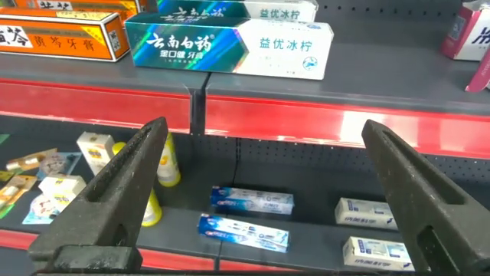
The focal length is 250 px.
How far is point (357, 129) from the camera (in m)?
0.25
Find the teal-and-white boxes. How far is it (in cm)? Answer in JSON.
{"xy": [230, 46], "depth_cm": 26.0}
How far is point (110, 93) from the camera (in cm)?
25.9
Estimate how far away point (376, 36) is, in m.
0.39
